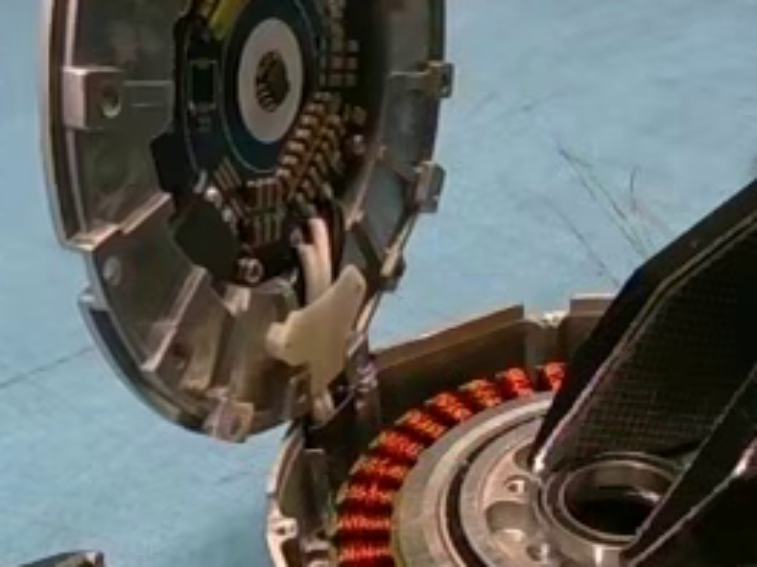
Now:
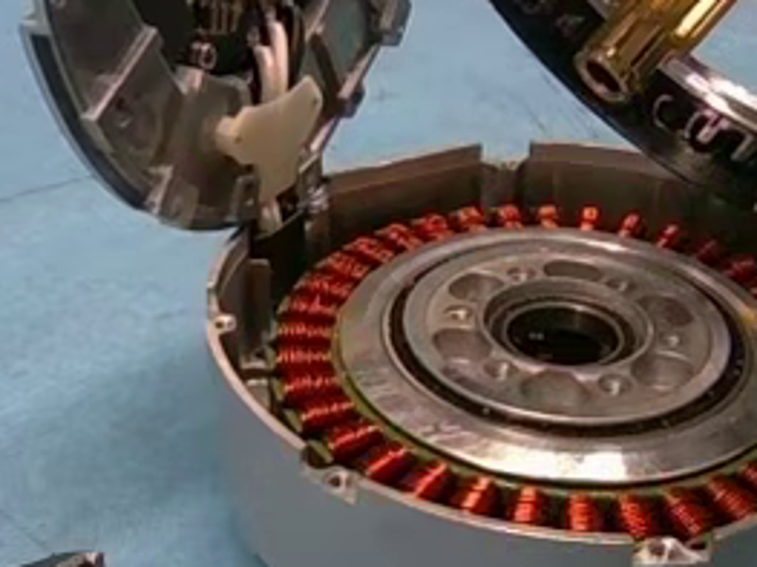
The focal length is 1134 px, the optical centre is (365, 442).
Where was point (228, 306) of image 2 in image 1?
[288, 507]
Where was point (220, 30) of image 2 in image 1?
[264, 240]
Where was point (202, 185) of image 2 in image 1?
[257, 392]
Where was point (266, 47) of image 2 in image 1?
[309, 245]
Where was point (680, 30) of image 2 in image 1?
moved
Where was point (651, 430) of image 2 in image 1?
out of view
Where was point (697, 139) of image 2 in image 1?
moved
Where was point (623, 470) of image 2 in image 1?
out of view
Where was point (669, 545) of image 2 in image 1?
out of view
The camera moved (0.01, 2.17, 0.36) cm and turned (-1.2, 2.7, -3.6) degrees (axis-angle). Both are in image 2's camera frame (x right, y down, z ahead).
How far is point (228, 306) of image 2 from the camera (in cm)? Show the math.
Match in image 1: (288, 507)
Lens distortion: small
Corrected for the turn = (288, 507) rotated by (1.2, -2.7, 3.6) degrees = (231, 477)
Disparity in y = 477 - 306 = 171 px
Pixels from centre = 477 - 442 = 35 px
Depth = (focal length * move down - pixels from centre * move ahead) / disparity = (1134 * 2.17 - 35 * 0.36) / 171 = (2460.78 - 12.6) / 171 = 2448.18 / 171 = 14.3 cm
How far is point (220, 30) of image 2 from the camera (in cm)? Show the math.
Match in image 1: (264, 240)
Lens distortion: small
Corrected for the turn = (264, 240) rotated by (1.2, -2.7, 3.6) degrees = (223, 207)
Disparity in y = 207 - 30 = 177 px
Pixels from centre = 207 - 442 = -235 px
Depth = (focal length * move down - pixels from centre * move ahead) / disparity = (1134 * 2.17 - (-235) * 0.36) / 177 = (2460.78 - (-84.6)) / 177 = 2545.38 / 177 = 14.4 cm
